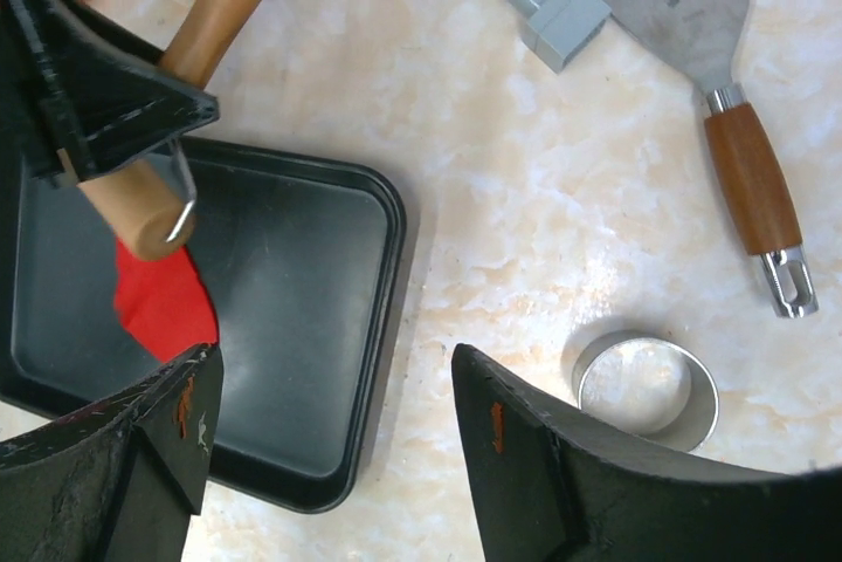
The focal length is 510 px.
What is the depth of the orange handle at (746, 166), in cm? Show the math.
Real size: about 7.6 cm
Edges: (728, 110), (775, 251)
Size in pixels = sqrt((775 - 728)^2 + (251 - 110)^2) = 149 px
Depth = focal length * real size / size in pixels = 510 * 7.6 / 149 = 26.0 cm
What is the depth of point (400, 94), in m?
0.323
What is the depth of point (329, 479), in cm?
36.6
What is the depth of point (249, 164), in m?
0.354
